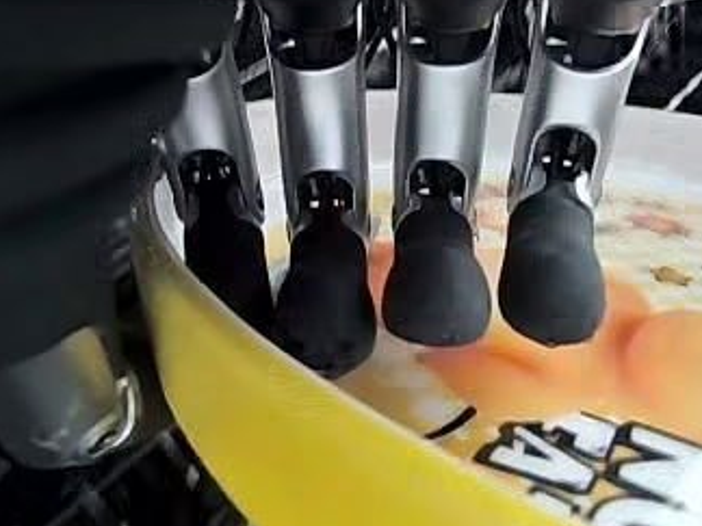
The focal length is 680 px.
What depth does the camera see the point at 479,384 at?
Depth: 5.1 inches.
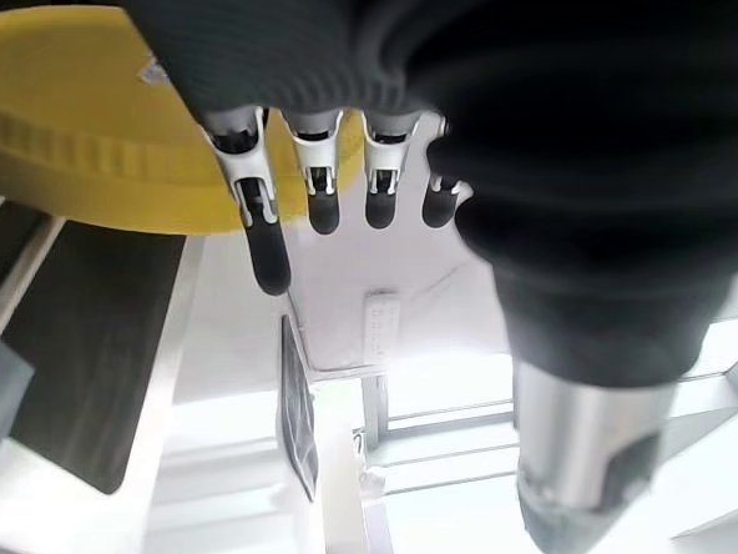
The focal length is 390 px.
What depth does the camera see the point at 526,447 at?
Depth: 3.2 inches.
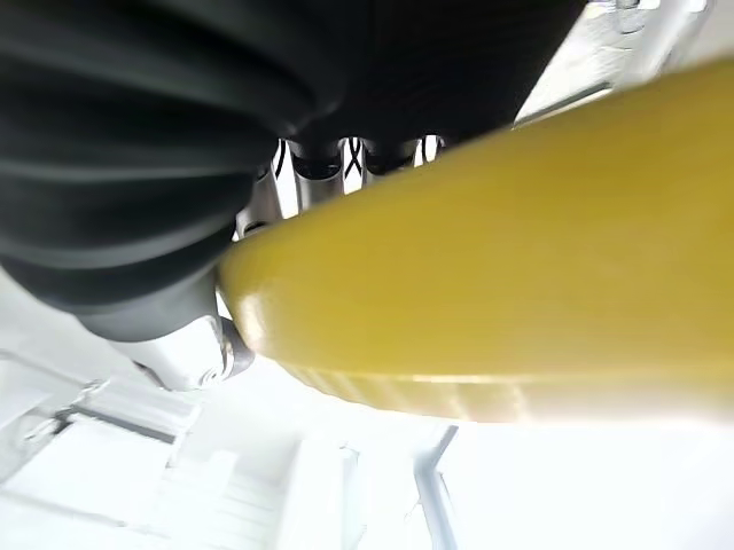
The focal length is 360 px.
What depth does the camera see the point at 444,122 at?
Depth: 2.8 inches.
